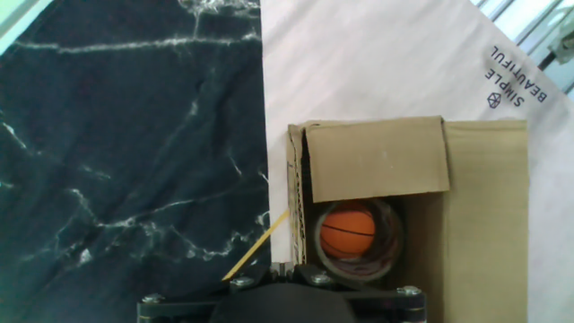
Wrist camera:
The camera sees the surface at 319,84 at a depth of 44.3 cm.
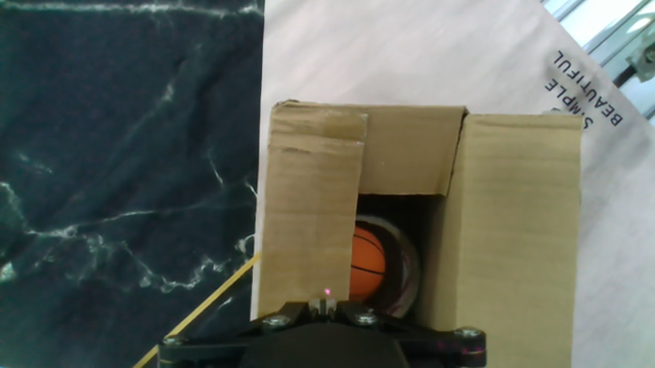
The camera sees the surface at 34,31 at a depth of 38.1 cm.
